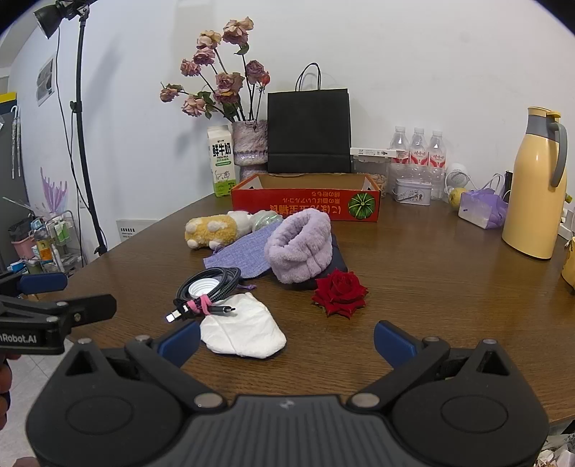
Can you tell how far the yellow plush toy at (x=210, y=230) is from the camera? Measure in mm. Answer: 425
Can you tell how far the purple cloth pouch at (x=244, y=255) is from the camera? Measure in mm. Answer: 404
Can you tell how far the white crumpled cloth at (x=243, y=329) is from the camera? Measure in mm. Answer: 257
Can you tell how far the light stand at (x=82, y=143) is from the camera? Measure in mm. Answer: 678
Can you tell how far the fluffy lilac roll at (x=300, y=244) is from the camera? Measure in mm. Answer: 296
